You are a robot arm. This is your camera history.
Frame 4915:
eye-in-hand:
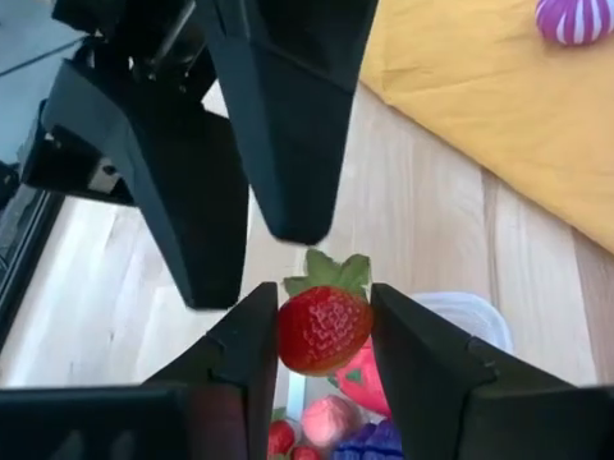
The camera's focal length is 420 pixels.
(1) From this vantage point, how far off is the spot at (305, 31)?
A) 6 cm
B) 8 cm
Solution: B
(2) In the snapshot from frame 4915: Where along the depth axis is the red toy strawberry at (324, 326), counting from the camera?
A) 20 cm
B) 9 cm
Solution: B
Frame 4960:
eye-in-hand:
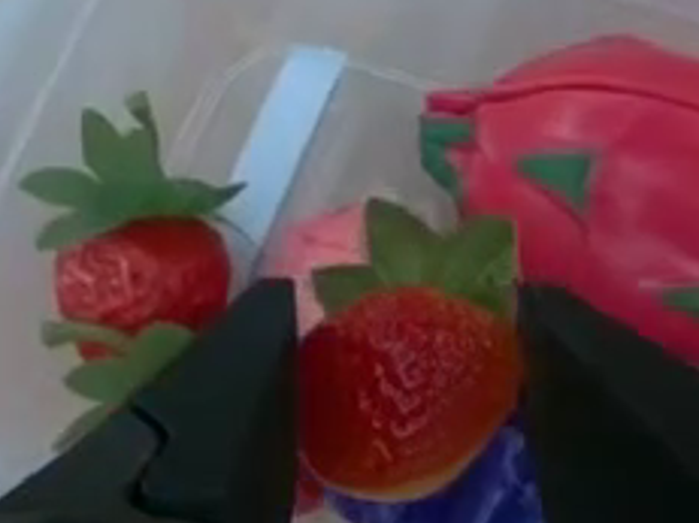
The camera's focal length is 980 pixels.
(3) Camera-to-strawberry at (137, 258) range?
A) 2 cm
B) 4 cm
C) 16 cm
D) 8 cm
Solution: C
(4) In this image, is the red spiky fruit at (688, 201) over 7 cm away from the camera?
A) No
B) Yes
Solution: B
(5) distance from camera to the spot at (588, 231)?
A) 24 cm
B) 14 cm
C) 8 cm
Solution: B
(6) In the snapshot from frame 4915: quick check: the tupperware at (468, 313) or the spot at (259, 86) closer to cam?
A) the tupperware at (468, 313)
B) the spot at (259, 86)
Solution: B
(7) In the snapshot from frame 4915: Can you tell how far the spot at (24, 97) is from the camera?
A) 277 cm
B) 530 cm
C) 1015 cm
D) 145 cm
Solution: A
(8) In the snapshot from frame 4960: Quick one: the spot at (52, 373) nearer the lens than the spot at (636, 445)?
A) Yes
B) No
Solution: B
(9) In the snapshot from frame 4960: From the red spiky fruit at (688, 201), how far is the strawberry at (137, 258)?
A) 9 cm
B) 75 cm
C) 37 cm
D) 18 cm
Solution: A
